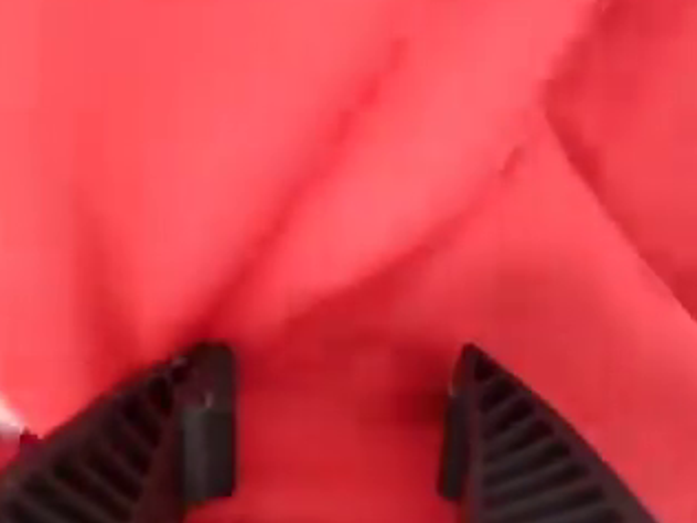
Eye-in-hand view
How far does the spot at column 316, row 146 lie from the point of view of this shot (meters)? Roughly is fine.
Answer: 0.12 m.
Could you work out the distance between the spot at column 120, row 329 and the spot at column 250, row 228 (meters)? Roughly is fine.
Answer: 0.02 m.
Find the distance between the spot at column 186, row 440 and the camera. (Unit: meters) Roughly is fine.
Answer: 0.12 m.
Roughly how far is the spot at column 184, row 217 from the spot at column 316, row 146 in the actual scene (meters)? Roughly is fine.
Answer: 0.02 m.
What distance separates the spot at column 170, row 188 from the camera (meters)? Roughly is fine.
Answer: 0.12 m.
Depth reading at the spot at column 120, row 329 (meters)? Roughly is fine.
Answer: 0.13 m.
